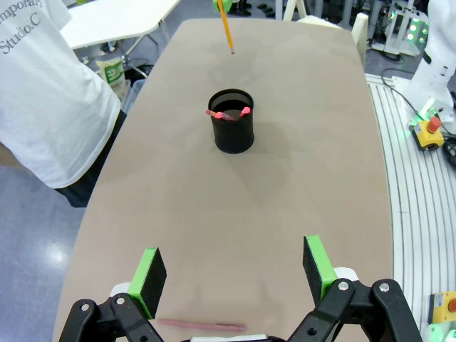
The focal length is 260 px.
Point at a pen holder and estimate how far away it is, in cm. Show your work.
Pixel: (235, 137)
Opposite edges: (230, 89), (231, 152)
Size in the image = √((231 − 230)² + (152 − 89)²) = 63 px
True size ≈ 12.4 cm
Depth = focal length × true size ÷ size in the image = 260 × 12.4 ÷ 63 = 51.2 cm
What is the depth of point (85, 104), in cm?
60.5
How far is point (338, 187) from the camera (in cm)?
46.5
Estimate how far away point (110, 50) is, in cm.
239.4
